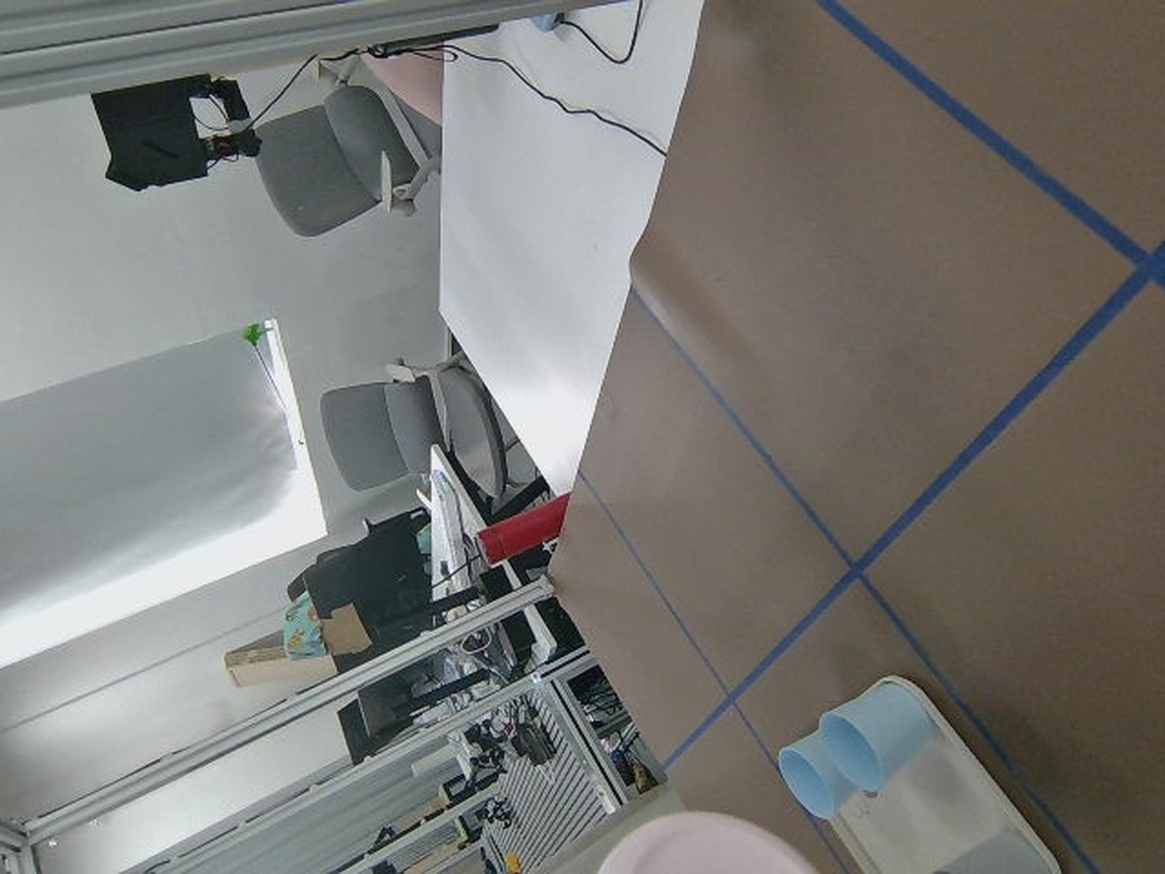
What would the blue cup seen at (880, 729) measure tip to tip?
approximately 3.8 in

